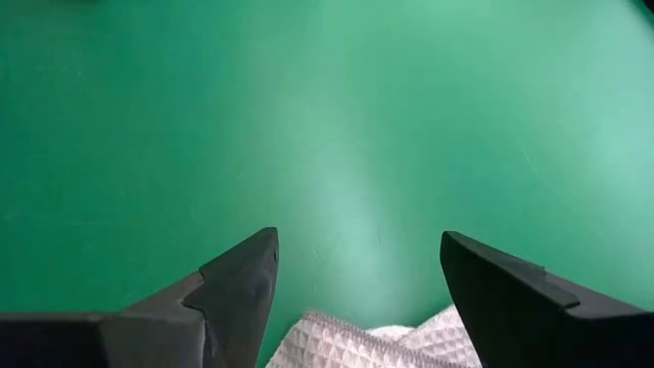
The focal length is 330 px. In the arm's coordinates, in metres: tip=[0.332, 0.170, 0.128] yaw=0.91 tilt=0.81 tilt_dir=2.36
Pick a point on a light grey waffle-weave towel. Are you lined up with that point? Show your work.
Light grey waffle-weave towel: at (378, 342)
Where the gripper would land if lowered straight down: (321, 295)
Offset right in the picture ≈ 0.036 m
Offset up in the picture ≈ -0.029 m
Picture right, in the arm's axes = (cos(yaw), sin(yaw)) = (cos(0.91), sin(0.91)) = (0.614, 0.790)
Picture up, in the arm's axes = (-sin(yaw), cos(yaw)) = (-0.790, 0.614)
Move = offset right · picture right + offset up · picture up = 0.036 · (0.614, 0.790) + (-0.029) · (-0.790, 0.614) = (0.045, 0.011) m
Target = tip + move = (0.332, 0.170) + (0.045, 0.011) = (0.377, 0.181) m
Distance to move = √(0.045² + 0.011²) = 0.046 m
Lined up (within 0.02 m)? 0.046 ≥ 0.02, so no
